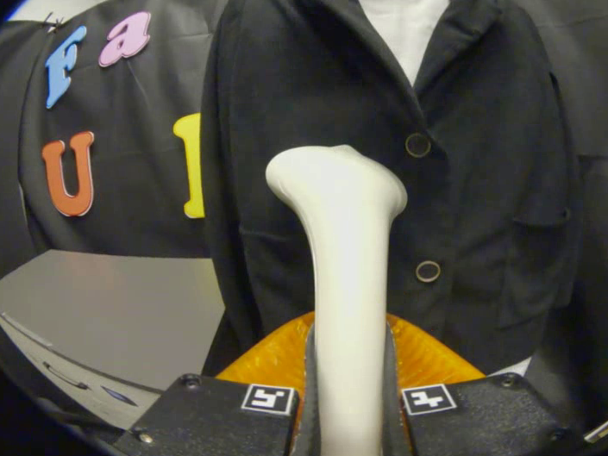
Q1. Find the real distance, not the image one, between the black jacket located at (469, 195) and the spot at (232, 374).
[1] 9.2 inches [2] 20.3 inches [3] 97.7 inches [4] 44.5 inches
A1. [1] 9.2 inches

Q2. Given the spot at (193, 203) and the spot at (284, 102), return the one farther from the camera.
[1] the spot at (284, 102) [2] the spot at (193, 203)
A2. [2] the spot at (193, 203)

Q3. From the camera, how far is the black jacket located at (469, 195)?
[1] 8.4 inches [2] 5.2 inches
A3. [1] 8.4 inches

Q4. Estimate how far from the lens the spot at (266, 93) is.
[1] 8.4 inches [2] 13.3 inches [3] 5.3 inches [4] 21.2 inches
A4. [1] 8.4 inches

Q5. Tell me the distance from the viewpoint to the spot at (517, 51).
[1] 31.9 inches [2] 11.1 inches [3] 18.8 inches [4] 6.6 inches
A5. [4] 6.6 inches

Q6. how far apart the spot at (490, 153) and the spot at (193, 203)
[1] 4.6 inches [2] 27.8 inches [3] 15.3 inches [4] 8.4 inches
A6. [2] 27.8 inches

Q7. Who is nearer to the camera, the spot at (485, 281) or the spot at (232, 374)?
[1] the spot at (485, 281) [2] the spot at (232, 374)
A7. [2] the spot at (232, 374)

